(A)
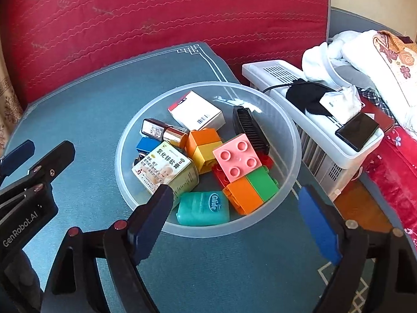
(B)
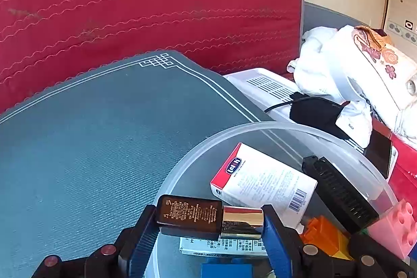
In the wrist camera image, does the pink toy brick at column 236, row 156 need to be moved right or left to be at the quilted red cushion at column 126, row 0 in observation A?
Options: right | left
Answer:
left
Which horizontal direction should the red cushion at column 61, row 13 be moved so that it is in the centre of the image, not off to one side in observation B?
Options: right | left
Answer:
right
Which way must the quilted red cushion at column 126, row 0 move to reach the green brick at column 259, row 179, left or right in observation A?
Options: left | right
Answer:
right
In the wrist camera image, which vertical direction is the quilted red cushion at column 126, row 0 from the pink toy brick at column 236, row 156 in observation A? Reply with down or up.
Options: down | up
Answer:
up
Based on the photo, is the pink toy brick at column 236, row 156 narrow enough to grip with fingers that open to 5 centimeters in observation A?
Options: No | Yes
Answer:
Yes
